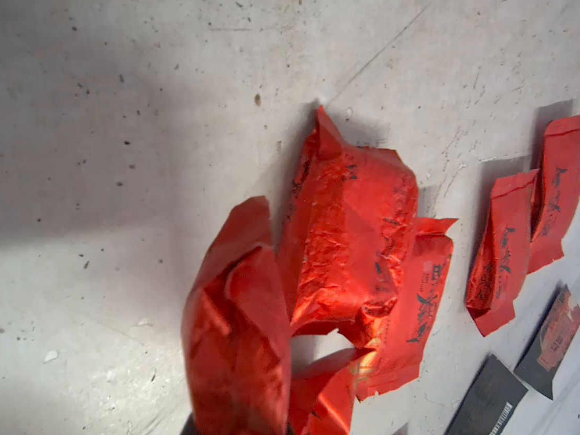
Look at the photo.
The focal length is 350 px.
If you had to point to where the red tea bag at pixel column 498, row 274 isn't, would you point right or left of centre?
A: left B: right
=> A
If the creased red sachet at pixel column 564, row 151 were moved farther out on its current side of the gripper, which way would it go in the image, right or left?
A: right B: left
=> A
